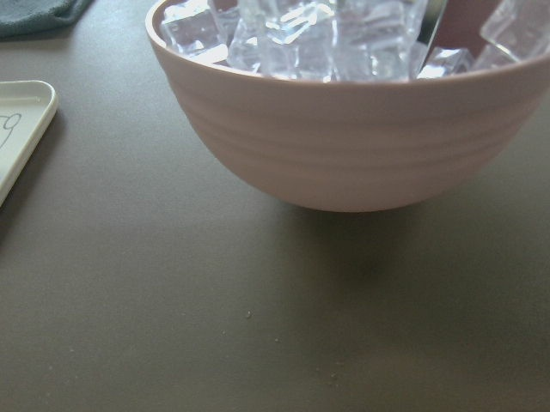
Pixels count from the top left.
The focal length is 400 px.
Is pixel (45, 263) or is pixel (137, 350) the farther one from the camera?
Pixel (45, 263)
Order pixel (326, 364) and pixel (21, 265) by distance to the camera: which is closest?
Pixel (326, 364)
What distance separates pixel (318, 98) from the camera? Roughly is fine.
Around 5in
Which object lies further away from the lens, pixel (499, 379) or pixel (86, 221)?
Pixel (86, 221)
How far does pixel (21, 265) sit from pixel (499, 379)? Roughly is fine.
Around 11in
